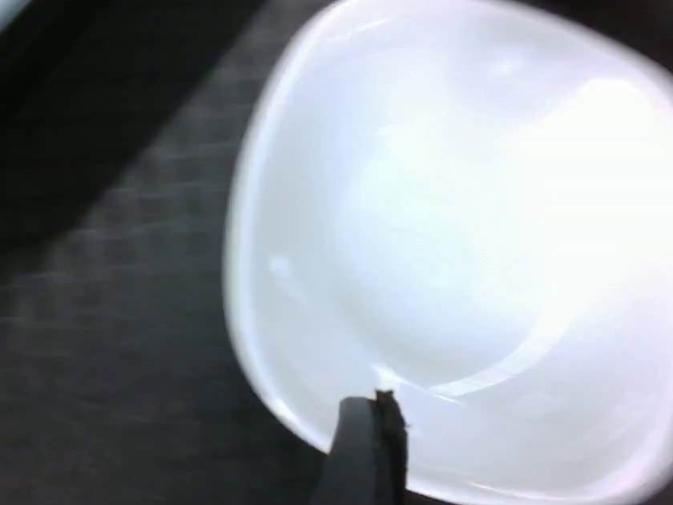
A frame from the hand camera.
### Depth of the surface at (79,83) from the viewer?
Approx. 20.4 centimeters

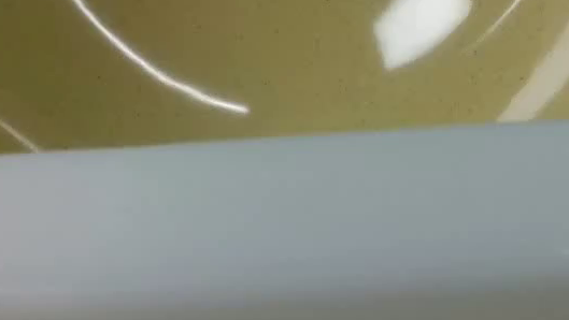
### Depth of the surface at (371,234) from the viewer?
Approx. 12.0 centimeters

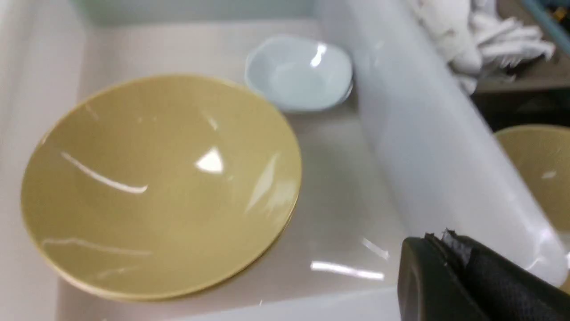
### Depth of the surface at (405,116) from the viewer?
Approx. 38.9 centimeters

